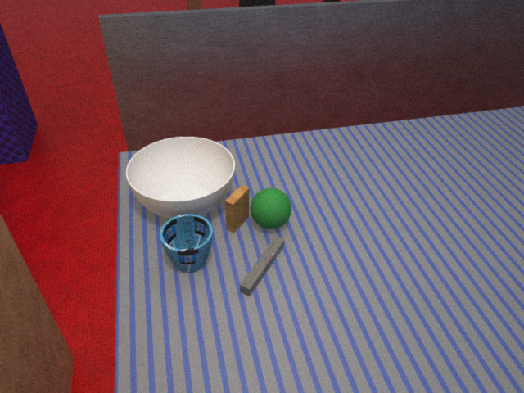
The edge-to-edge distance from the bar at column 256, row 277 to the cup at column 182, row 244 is 6 centimeters.
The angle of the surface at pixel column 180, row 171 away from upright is 39 deg.
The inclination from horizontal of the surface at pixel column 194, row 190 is 1 deg.
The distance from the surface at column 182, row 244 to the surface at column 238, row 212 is 10 centimeters.
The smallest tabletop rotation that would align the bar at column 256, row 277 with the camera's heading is 28 deg.
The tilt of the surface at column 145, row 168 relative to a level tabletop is 68 deg.
